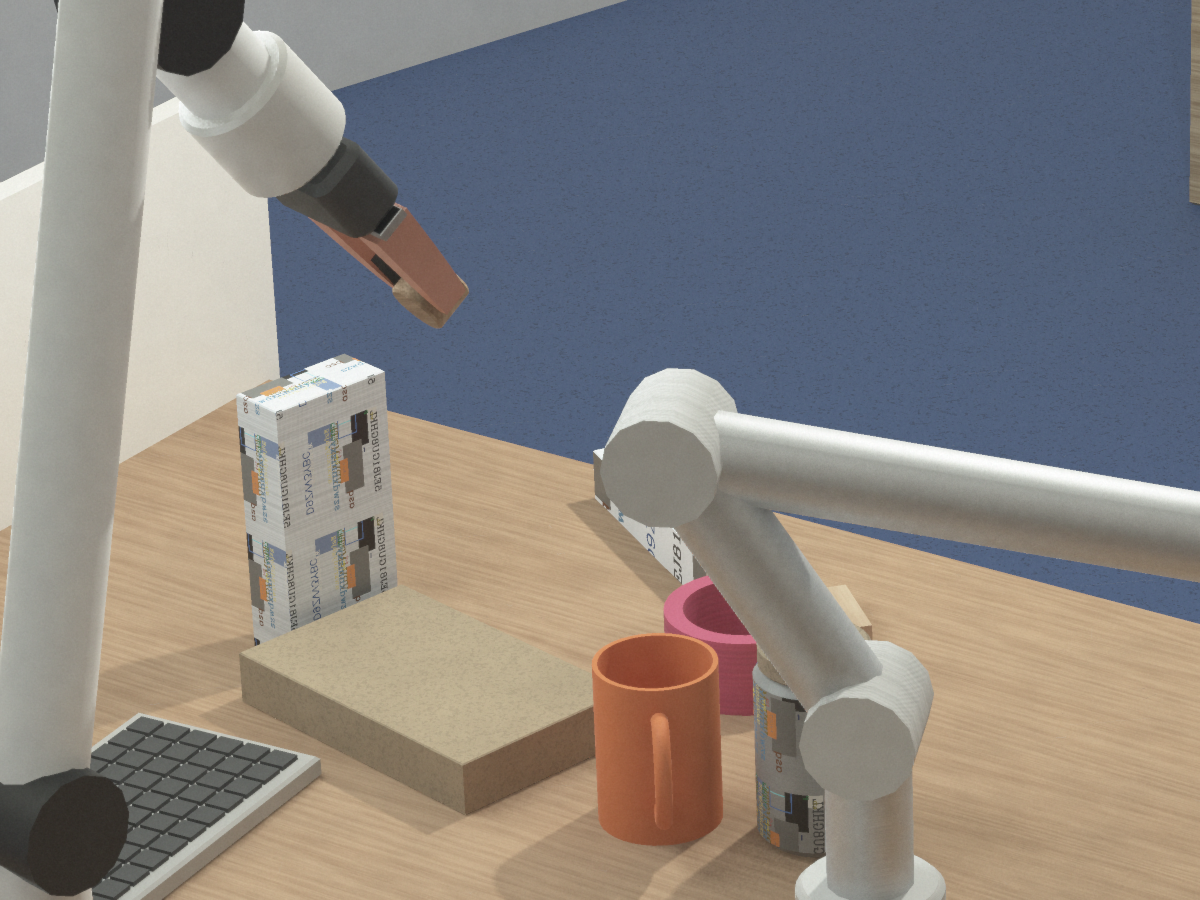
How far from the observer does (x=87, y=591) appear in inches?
102.60

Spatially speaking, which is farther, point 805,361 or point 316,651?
point 805,361

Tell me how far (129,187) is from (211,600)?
2.459 ft

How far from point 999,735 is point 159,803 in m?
0.496

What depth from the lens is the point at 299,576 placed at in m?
3.151

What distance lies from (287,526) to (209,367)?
15.95 inches

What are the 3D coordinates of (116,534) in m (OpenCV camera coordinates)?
(-0.313, 0.055, 3.358)

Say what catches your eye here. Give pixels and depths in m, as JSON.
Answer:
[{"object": "mug", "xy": [657, 739], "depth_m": 2.899}]

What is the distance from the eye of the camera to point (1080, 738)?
10.019 feet

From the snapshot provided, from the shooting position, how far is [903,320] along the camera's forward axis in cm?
533.5

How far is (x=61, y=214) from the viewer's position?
8.363 feet

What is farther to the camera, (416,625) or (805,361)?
(805,361)

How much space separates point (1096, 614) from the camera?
10.499ft

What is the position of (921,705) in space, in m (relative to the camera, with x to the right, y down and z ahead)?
(0.173, 0.137, 2.790)

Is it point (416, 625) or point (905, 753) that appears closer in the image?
point (905, 753)

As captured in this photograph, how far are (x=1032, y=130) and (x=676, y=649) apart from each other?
2901 millimetres

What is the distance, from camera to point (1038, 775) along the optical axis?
3014 mm

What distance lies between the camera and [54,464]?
8.468 ft
